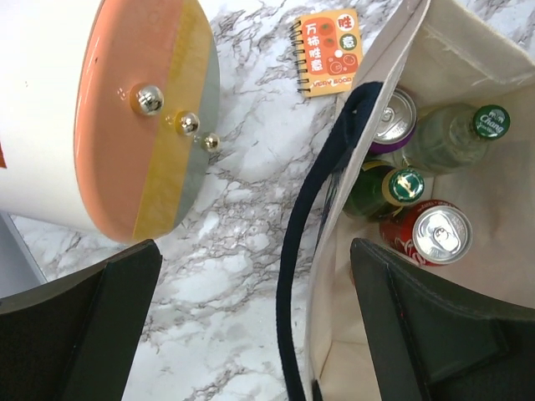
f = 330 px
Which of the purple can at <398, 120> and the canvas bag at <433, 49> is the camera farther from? purple can
